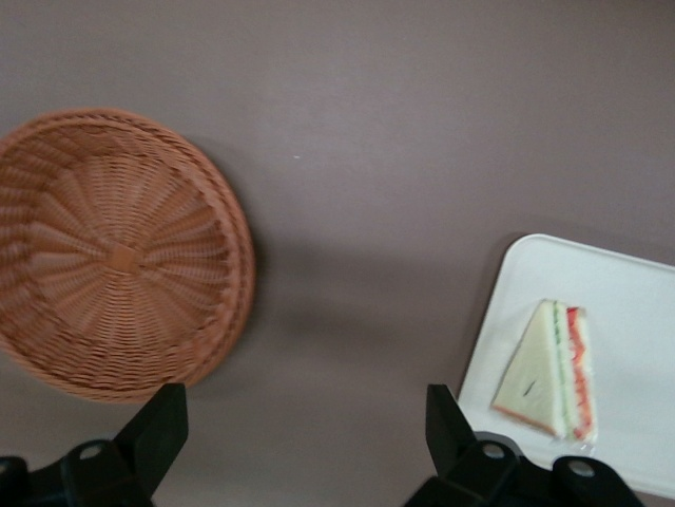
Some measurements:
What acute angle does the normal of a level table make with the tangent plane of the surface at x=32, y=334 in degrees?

~30 deg

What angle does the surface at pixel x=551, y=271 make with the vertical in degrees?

~89 deg

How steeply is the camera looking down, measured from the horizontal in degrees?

~80 deg

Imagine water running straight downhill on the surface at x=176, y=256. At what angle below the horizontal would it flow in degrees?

~1 deg

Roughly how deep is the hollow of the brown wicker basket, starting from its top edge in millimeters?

~44 mm

